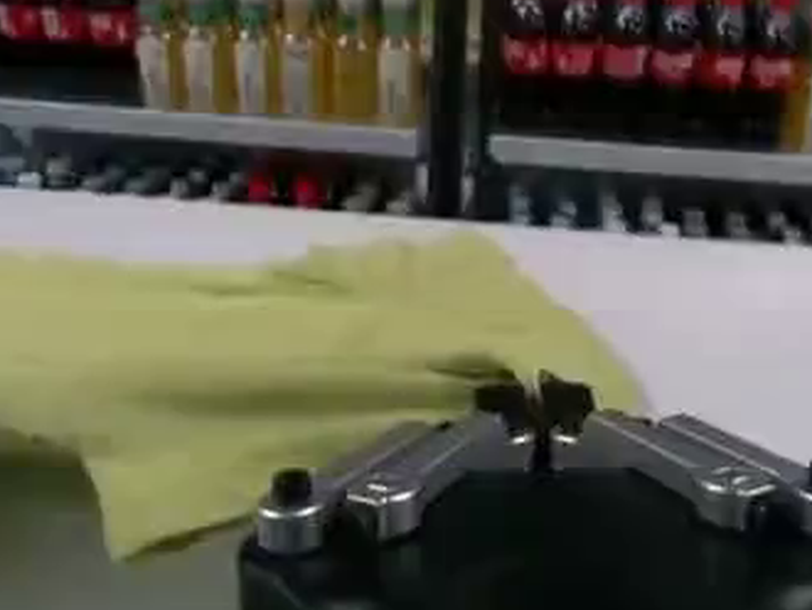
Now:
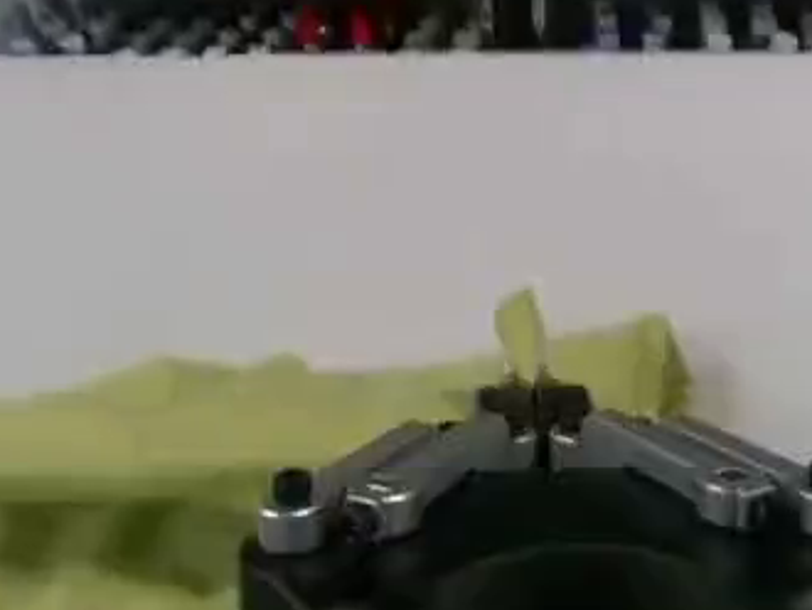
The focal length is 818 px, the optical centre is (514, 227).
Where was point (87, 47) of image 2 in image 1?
[43, 184]
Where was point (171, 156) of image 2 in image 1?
[189, 278]
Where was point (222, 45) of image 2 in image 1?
[174, 192]
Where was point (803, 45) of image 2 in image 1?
[684, 232]
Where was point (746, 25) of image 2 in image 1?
[638, 214]
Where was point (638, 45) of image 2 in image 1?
[547, 224]
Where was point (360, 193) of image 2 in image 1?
[347, 316]
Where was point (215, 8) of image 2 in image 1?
[170, 160]
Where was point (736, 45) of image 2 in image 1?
[631, 229]
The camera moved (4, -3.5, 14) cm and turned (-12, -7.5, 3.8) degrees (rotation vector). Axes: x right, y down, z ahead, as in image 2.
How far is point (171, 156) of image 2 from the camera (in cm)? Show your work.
In image 1: (189, 278)
Lens distortion: small
Corrected for the turn = (189, 278) rotated by (12, 7.5, -3.8) degrees = (304, 124)
Shift in x = 304 - 171 = 133 px
Pixels from centre = 304 - 514 = -210 px
Depth = (focal length · move right - pixels from centre · move ahead) / shift = (818 · 4 - (-210) · 14) / 133 = (3272 - (-2940)) / 133 = 6212 / 133 = 46.7 cm
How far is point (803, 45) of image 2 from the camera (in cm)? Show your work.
In image 1: (684, 232)
Lens distortion: small
Corrected for the turn = (684, 232) rotated by (12, 7.5, -3.8) degrees = (799, 39)
Shift in y = 39 - 45 = -6 px, too small to triangulate
Estimated depth ≈ 109.3 cm
